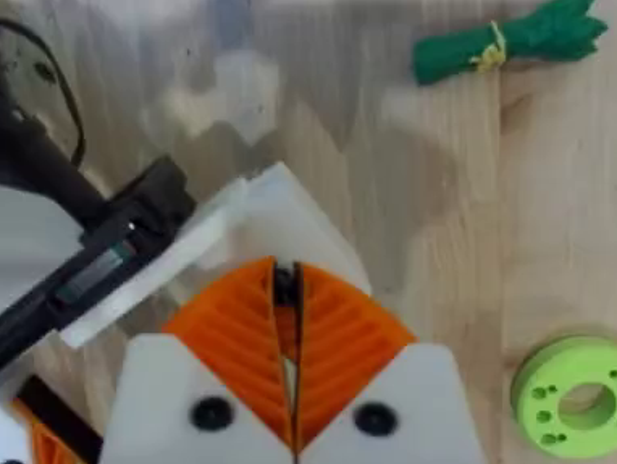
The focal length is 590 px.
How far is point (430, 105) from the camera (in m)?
0.349
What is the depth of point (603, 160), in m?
0.356
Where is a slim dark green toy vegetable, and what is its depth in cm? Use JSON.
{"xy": [556, 33], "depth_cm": 31.1}
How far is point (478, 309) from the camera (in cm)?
39.4
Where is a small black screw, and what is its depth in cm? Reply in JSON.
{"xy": [210, 414], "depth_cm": 13.6}
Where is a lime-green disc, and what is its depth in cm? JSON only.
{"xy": [580, 361], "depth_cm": 38.3}
